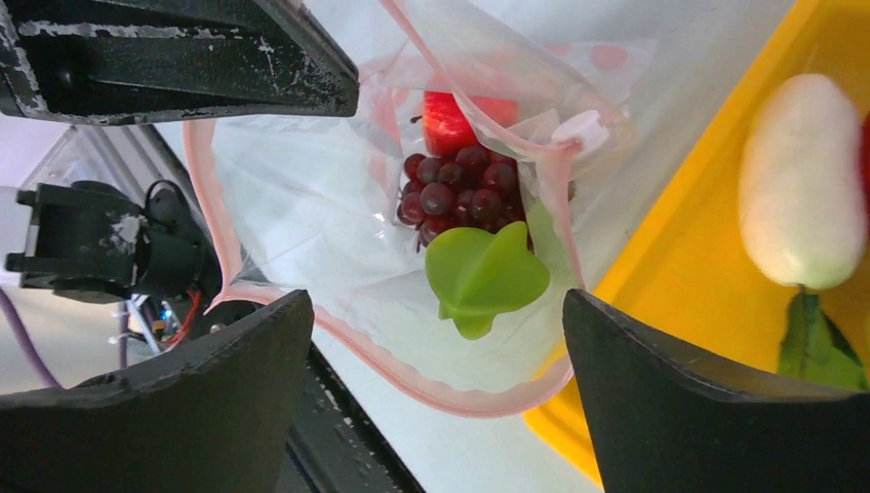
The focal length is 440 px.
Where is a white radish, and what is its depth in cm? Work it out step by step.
Pixel: (801, 195)
Opposite edges: (793, 77), (807, 287)
Span in pixels = sqrt((807 - 793)**2 + (287 - 77)**2) = 210 px
True span ~ 12.8 cm
Distance from the camera = focal length * true span / span in pixels = 440 * 12.8 / 210 = 26.8 cm
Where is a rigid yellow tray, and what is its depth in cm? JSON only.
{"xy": [683, 281], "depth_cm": 30.1}
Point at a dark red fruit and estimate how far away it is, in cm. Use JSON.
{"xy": [442, 199], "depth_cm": 28.7}
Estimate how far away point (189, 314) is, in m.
0.430
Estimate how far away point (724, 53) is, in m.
0.326
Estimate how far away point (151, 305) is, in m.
0.461
